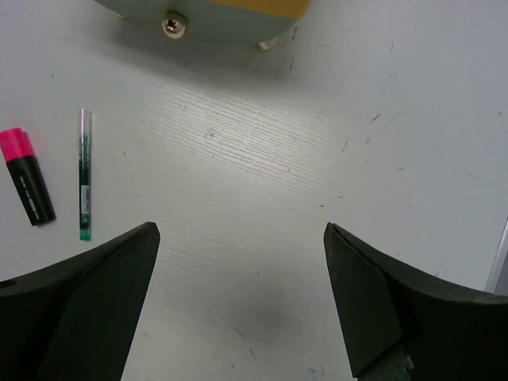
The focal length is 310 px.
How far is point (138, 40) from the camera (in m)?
0.337
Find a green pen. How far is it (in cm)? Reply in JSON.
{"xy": [85, 121], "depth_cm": 33.7}
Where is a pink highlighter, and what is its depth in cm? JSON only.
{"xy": [21, 163], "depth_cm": 32.4}
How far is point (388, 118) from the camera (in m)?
0.330
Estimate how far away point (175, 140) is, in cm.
33.5
